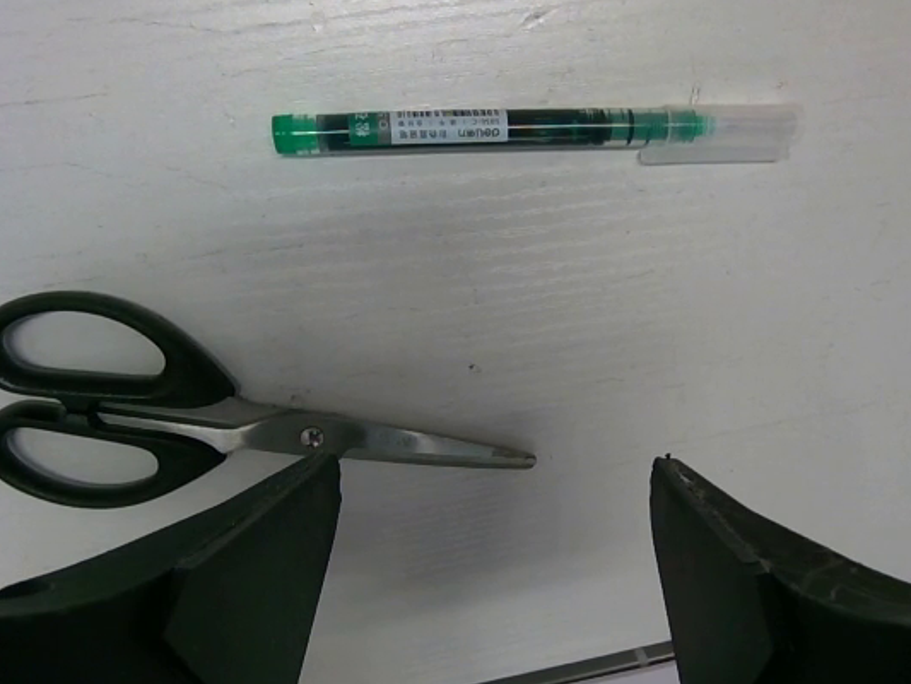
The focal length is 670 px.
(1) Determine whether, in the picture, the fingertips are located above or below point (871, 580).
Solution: Above.
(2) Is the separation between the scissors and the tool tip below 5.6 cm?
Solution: Nope.
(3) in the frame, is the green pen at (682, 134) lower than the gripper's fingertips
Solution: Nope.
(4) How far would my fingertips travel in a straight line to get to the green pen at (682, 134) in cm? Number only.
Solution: 10.8
